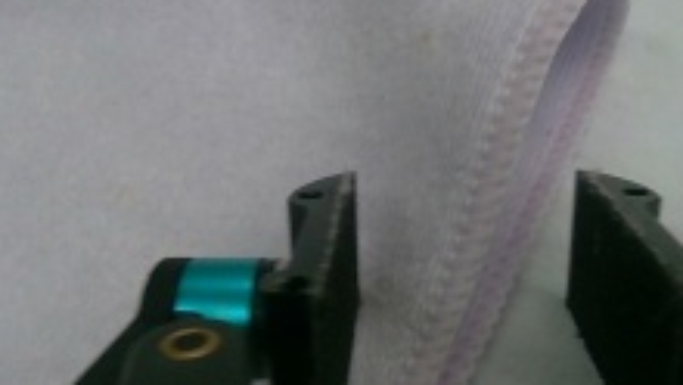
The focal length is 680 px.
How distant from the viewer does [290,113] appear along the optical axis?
13.1 cm

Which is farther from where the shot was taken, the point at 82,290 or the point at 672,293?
the point at 82,290

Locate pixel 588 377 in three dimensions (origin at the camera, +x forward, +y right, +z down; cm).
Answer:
(10.1, 3.8, 2.9)

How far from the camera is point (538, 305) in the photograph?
0.325 ft

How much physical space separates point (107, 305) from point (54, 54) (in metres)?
0.063

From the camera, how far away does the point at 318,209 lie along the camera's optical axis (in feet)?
0.284

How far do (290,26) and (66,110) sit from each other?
0.050 metres

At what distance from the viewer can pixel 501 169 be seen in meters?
0.096

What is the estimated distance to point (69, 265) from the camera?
12.8 cm

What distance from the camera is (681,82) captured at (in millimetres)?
123

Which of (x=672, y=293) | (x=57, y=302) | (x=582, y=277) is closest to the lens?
(x=672, y=293)

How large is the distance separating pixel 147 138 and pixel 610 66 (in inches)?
3.48

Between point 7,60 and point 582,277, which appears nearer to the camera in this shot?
point 582,277

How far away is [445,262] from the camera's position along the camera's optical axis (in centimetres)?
9.4

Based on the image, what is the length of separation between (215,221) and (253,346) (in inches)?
1.66

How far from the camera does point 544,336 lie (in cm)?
10.4

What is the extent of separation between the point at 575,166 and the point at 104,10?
4.41 inches

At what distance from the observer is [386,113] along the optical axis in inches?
4.78

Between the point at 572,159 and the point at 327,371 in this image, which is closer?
the point at 327,371

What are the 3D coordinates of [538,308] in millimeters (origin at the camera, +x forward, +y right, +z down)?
(101, 30, 18)

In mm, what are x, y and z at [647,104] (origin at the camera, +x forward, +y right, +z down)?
(122, 57, -17)

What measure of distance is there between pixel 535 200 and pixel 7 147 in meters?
0.109

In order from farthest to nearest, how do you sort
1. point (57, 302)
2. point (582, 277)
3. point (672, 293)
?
point (57, 302) > point (582, 277) > point (672, 293)
